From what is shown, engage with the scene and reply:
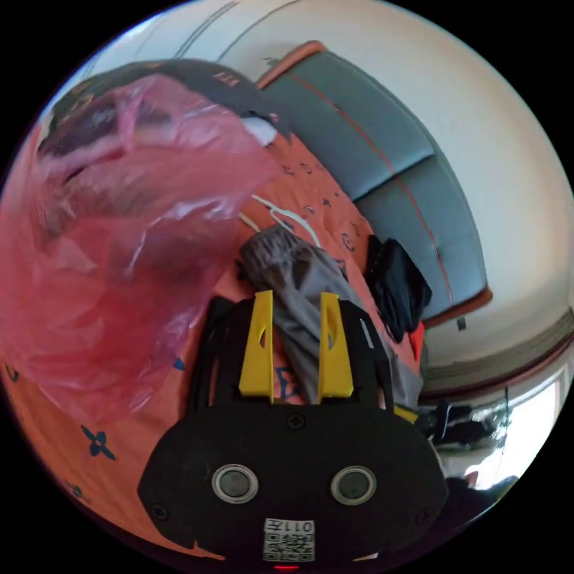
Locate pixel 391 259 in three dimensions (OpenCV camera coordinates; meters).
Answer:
(0.424, -0.138, 0.621)

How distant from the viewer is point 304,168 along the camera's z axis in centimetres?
61.6

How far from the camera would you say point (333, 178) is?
83.4 cm

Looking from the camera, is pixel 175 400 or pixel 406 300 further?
pixel 406 300

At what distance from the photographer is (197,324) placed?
0.20 meters

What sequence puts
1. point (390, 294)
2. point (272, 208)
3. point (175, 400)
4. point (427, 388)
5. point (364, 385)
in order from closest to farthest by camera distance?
point (364, 385) → point (175, 400) → point (272, 208) → point (390, 294) → point (427, 388)

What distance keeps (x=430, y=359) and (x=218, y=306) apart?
7.736ft

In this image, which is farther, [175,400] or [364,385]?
[175,400]

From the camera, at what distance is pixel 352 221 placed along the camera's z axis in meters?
0.72

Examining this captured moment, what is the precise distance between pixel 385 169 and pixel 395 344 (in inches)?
36.34

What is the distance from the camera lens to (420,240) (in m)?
0.83

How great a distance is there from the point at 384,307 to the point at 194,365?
2.138 ft

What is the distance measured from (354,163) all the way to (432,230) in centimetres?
61.3

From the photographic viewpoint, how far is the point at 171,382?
0.16 meters

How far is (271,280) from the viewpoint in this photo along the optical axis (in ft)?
0.80

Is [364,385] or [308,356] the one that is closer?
[364,385]

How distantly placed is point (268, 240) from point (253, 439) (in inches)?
9.90

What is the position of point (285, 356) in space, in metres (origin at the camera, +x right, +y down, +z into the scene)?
(-0.006, 0.108, 0.272)

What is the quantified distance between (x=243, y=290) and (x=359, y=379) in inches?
9.11

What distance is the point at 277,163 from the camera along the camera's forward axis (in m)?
0.49

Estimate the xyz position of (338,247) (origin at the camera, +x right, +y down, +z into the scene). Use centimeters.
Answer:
(15.9, -14.4, 52.1)

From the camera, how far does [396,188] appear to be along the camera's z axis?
732 mm

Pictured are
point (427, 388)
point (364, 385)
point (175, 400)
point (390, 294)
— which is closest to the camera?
point (364, 385)
